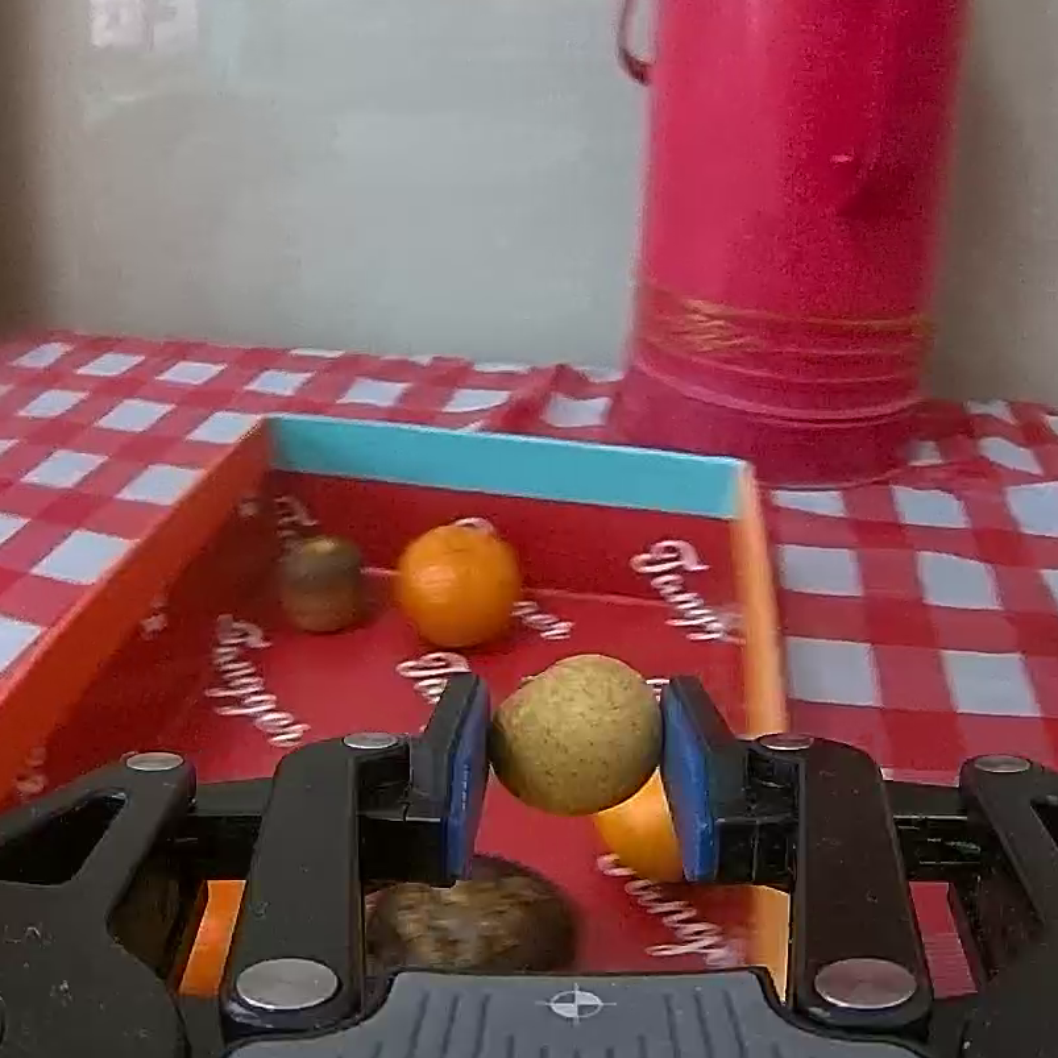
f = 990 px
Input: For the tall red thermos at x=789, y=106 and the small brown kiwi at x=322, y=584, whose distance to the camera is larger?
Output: tall red thermos
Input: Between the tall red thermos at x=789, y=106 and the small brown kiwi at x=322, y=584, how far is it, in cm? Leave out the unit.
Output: 24.9
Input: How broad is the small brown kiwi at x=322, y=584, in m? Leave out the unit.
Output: 0.027
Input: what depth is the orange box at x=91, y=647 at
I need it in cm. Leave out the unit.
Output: 21.8
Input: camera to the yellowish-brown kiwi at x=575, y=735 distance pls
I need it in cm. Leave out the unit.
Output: 12.7
